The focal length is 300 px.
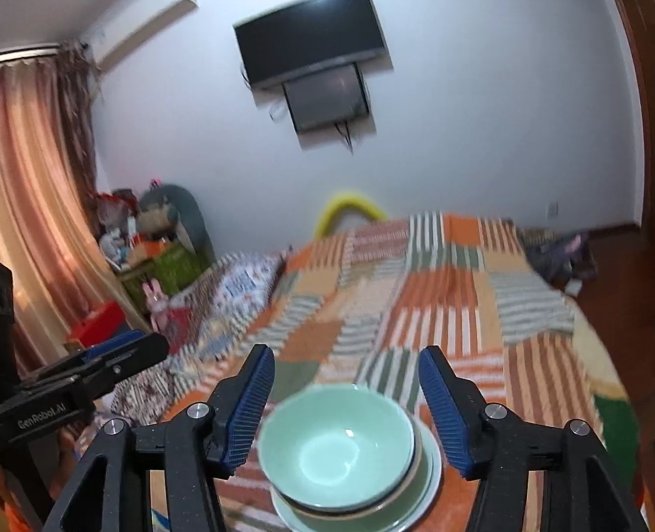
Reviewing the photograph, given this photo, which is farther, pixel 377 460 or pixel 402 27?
pixel 402 27

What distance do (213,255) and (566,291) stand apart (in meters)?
2.14

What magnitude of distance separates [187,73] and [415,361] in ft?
6.34

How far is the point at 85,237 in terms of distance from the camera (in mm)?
1430

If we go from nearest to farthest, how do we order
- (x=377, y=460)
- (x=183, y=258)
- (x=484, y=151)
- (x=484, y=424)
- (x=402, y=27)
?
(x=484, y=424), (x=377, y=460), (x=402, y=27), (x=484, y=151), (x=183, y=258)

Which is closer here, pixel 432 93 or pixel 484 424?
pixel 484 424

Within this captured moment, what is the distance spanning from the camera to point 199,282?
3.610 ft

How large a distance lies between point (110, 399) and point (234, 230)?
1.32 metres

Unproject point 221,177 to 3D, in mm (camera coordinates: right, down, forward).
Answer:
(-648, -536, 1707)

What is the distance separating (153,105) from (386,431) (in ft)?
6.97

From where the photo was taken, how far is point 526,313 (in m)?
0.42

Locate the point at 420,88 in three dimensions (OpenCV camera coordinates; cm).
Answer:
(46.6, -93.2, 132.8)

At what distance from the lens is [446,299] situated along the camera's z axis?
0.52 metres

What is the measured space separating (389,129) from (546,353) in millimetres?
1408

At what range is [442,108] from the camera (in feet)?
4.45

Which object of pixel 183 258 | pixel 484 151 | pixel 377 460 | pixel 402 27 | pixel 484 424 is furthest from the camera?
pixel 183 258

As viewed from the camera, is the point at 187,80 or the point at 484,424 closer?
the point at 484,424

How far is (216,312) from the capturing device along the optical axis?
3.034 feet

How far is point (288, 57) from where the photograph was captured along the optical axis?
128.2 cm

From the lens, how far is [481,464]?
5.7 centimetres

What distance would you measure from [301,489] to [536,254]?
1.53 m

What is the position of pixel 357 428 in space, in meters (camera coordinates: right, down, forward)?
(0.031, 0.176, 0.293)

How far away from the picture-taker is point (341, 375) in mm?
450
